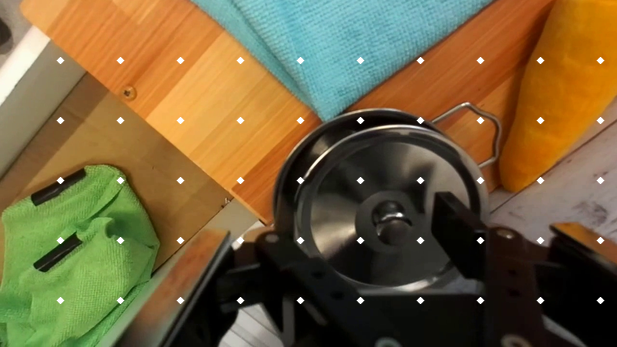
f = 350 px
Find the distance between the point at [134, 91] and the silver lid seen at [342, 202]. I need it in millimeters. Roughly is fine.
Around 125 mm.
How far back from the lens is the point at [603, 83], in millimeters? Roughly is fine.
Around 162 mm.
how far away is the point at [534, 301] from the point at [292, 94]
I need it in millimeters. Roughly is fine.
Around 145 mm.
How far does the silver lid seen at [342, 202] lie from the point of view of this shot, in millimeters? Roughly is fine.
Around 174 mm.
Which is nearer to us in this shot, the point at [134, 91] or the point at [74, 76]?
The point at [134, 91].
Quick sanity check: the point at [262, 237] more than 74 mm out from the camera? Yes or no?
Yes.
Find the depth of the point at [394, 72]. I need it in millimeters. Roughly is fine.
Around 181 mm.
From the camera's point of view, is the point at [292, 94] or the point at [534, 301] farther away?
The point at [292, 94].
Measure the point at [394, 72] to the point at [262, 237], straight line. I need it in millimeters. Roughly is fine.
Around 112 mm.
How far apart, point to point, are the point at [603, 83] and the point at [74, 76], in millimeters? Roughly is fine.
Around 314 mm.
